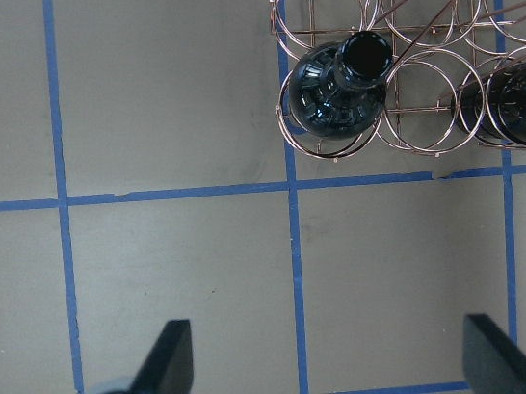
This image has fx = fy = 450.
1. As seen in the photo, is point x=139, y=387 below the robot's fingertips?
yes
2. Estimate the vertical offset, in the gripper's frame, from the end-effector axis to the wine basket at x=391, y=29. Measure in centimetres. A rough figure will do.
16 up
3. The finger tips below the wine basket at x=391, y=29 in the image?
yes
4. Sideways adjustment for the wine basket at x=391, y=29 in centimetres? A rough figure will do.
9 right
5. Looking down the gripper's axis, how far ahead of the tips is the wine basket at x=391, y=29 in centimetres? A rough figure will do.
30
